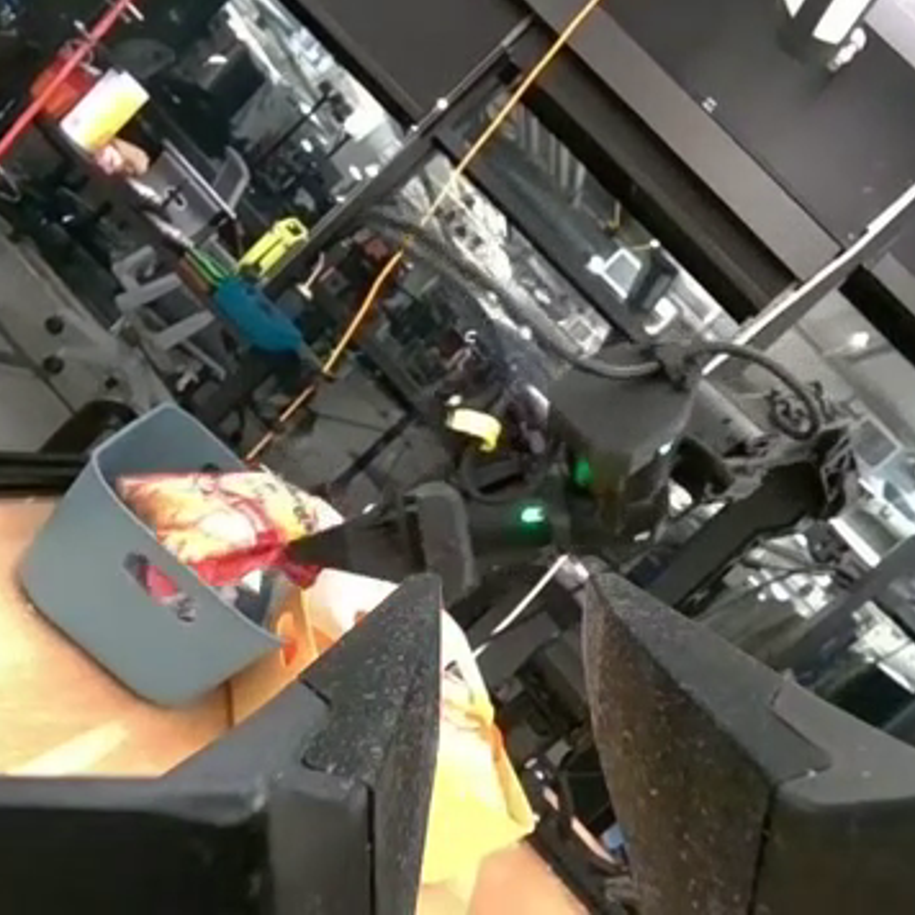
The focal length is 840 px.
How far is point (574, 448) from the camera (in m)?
0.425
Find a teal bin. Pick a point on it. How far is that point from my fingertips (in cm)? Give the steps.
Where the fingertips would meet: at (508, 606), depth ≈ 11.0 cm
Teal bin: at (170, 643), depth ≈ 43.8 cm
Forward = object depth − fingertip depth = 43.8 − 11.0 = 32.8 cm
Right of the fingertips ≈ -14.8 cm
Down from the fingertips ≈ 7.7 cm
Distance = √(forward² + right² + down²) = √(32.8² + (-14.8)² + 7.7²) = 36.8 cm
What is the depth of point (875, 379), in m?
3.401
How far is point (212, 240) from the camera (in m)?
2.373
